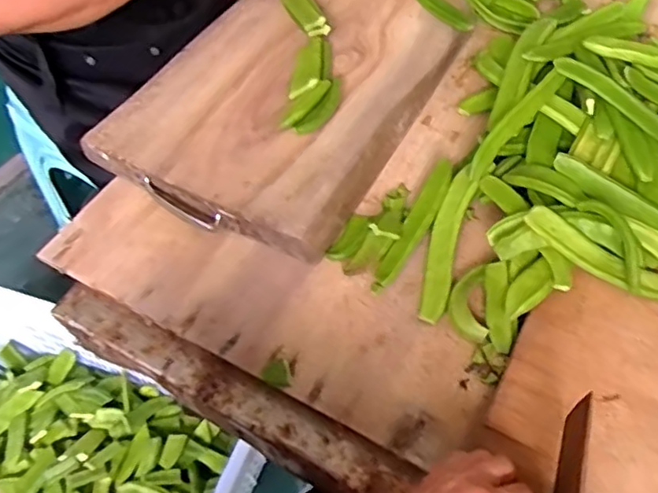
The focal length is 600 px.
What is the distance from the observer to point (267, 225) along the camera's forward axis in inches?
24.73

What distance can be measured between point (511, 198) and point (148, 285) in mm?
388

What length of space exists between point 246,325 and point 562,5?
663 mm

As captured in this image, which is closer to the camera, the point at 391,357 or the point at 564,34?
the point at 391,357

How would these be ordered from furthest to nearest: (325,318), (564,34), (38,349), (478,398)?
(38,349) > (564,34) > (325,318) > (478,398)

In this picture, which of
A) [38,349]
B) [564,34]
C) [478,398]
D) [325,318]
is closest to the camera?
[478,398]

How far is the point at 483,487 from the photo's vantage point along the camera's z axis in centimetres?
43.5

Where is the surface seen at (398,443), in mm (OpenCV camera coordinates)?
(64, 169, 539)

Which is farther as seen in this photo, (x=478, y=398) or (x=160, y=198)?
(x=160, y=198)

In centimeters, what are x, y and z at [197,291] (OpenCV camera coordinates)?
(-13.0, 4.2, 63.9)

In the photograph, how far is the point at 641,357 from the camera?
0.532 metres

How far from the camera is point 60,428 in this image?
3.693 feet

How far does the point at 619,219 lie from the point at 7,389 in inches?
43.24

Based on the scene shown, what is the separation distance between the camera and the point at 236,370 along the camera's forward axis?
0.617 metres

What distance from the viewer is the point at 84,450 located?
1.111 meters

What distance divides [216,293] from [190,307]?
28mm

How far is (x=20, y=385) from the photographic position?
1.193m

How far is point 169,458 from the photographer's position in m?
1.108

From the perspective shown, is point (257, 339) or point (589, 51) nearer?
point (257, 339)

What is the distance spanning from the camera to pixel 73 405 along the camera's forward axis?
1.148 metres

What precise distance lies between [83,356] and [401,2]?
0.871 metres

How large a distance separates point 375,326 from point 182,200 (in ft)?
0.801

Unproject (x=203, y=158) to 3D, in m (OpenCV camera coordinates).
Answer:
(-0.135, -0.100, 0.672)
